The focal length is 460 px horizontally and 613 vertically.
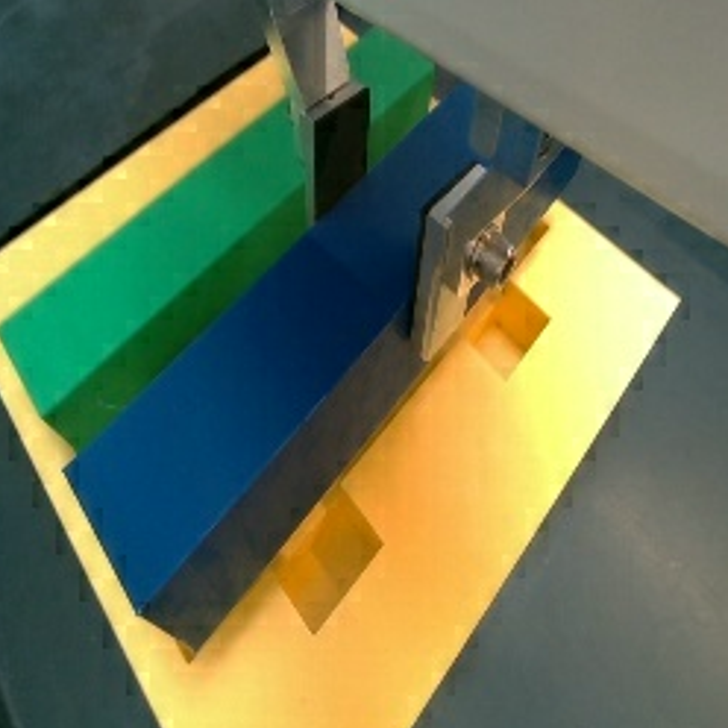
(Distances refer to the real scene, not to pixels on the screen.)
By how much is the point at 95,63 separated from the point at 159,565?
0.955 feet

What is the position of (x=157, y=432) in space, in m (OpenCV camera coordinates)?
(-0.050, 0.013, 0.109)

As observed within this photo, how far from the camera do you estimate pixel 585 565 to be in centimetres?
21.1

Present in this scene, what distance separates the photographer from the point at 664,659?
19.6 centimetres

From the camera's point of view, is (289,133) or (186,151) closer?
(289,133)

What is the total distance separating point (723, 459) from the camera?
232mm

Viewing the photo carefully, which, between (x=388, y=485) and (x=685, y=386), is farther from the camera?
(x=685, y=386)

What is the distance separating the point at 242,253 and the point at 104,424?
7.1cm

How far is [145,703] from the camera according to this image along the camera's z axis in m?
0.185

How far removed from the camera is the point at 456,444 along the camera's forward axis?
174mm

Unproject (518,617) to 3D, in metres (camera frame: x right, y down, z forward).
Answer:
(0.068, 0.084, 0.201)

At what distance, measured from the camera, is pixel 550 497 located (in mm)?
167

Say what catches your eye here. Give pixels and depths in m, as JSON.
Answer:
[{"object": "green bar", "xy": [162, 271], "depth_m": 0.170}, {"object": "board", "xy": [500, 477], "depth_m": 0.170}]

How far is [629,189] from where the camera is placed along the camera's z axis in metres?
0.304

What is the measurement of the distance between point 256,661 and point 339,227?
10.6cm

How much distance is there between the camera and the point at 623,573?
0.210 meters

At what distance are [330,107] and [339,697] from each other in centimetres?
13.1

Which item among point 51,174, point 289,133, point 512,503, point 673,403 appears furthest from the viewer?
point 51,174
